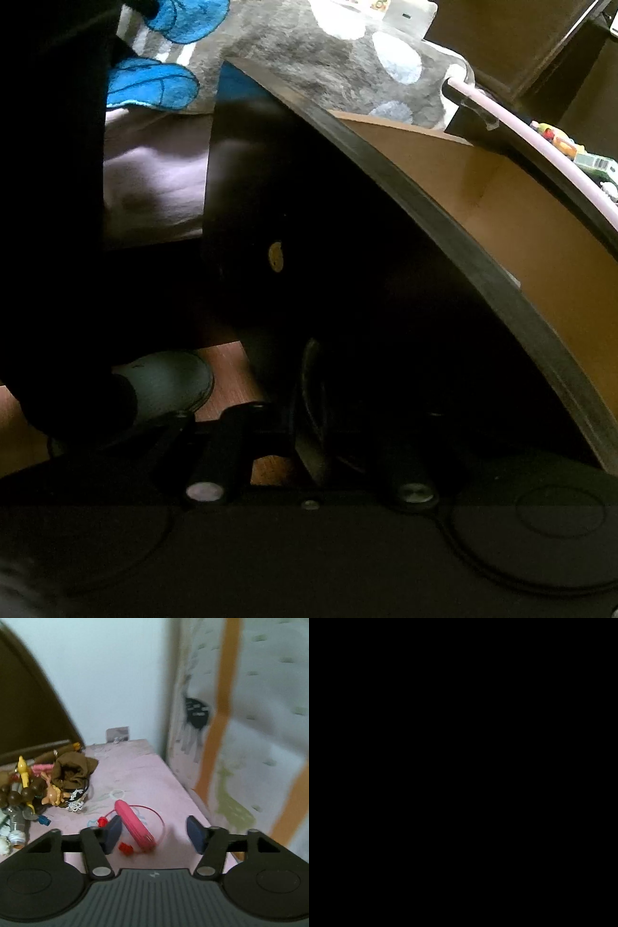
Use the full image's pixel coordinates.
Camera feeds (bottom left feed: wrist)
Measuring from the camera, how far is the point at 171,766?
0.346m

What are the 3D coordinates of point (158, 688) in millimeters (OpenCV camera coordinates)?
(9, -192, 377)

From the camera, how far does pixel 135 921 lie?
36mm

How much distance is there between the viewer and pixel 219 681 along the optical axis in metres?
0.162

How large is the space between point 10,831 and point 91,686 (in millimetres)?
299

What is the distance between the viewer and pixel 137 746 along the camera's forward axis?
0.404 metres

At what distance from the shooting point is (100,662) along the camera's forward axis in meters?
0.293

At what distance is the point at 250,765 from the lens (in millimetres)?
156

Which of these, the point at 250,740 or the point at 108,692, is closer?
the point at 250,740

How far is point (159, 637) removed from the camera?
0.981 ft

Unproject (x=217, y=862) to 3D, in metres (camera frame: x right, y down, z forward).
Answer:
(0.026, 0.037, 0.064)

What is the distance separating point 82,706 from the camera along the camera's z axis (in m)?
0.335

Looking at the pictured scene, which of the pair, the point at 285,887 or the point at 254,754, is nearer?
the point at 285,887

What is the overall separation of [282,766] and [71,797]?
9.82 inches

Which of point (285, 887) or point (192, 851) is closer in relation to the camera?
point (285, 887)

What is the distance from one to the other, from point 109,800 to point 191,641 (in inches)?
10.13

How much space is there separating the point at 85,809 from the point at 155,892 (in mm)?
215
